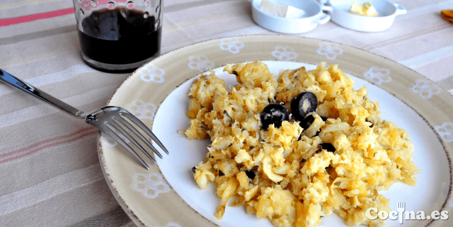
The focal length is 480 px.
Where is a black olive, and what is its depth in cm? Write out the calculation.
Location: (303, 104)
Opposite edges: (293, 115), (314, 93)
Size in pixels = √((314 - 293)² + (115 - 93)²) = 30 px
Physical size ≈ 2.0 cm
Distance = focal length × physical size / size in pixels = 480 × 2.0 / 30 = 32.0 cm
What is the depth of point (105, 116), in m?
0.314
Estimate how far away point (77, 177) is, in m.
0.306
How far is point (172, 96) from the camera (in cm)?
36.4
